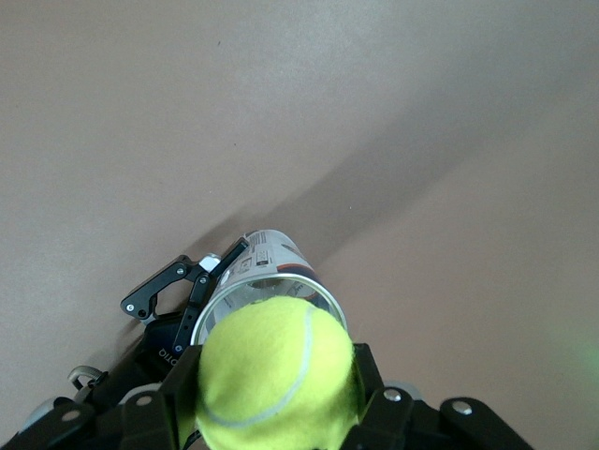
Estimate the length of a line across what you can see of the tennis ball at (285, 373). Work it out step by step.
True span: about 5.8 cm
Edges: (197, 373), (356, 373)
Span in the image = 356 - 197 = 159 px
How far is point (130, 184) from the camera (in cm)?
34.0
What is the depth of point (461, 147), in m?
0.382
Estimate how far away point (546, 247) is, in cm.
42.0
